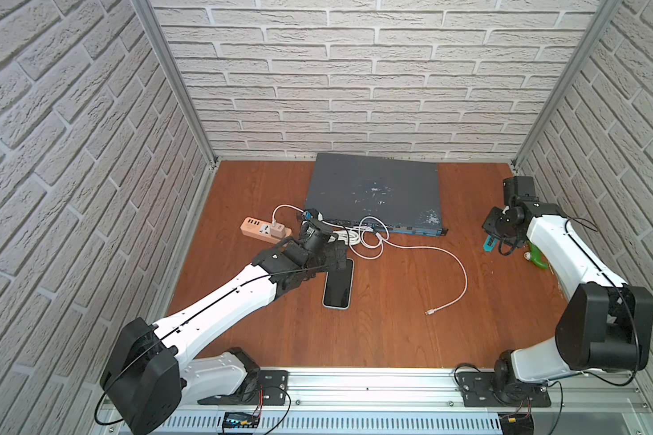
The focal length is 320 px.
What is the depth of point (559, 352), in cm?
49.1
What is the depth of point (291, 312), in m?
0.87
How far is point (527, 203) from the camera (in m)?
0.64
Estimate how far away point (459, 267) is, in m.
0.96
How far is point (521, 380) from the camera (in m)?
0.64
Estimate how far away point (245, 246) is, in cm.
99.8
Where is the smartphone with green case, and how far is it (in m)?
(338, 291), 1.085 m
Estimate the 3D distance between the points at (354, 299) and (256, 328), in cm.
27.3
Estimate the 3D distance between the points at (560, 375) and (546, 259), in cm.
49.6
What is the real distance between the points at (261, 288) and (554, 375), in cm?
53.1
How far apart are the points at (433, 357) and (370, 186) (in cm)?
54.5
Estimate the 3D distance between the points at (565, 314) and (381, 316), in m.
0.48
